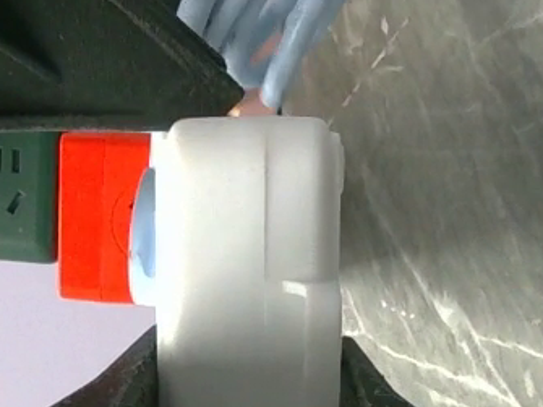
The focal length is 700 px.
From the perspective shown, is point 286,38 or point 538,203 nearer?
point 286,38

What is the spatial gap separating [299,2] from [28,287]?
0.56 meters

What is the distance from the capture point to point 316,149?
11.1 centimetres

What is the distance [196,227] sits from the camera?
112 mm

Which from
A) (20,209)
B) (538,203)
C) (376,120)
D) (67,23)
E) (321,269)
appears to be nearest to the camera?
(321,269)

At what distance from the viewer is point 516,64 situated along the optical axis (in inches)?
8.58

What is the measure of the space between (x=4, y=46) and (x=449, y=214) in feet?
0.59

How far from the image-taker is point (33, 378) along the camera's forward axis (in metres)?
0.65

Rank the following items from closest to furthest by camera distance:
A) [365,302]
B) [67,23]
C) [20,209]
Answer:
[67,23] → [20,209] → [365,302]

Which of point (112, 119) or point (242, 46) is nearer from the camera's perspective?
point (112, 119)

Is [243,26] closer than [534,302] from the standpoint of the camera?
Yes

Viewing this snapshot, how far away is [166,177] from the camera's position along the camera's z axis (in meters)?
0.11

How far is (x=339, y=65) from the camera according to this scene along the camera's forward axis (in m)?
0.35

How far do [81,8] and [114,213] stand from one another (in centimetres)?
10.5

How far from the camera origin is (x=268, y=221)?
4.35 inches

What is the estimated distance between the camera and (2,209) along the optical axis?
0.785 feet

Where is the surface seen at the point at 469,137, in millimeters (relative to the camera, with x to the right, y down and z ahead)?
(70, -23, 248)

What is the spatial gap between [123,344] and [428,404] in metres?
0.43

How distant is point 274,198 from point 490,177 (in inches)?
5.82

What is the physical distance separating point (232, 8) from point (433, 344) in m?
0.18

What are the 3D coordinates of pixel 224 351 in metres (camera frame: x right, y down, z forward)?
(-0.007, 0.024, 0.110)

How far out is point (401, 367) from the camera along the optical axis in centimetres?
32.7

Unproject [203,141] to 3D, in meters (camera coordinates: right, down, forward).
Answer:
(-0.011, -0.010, 0.113)
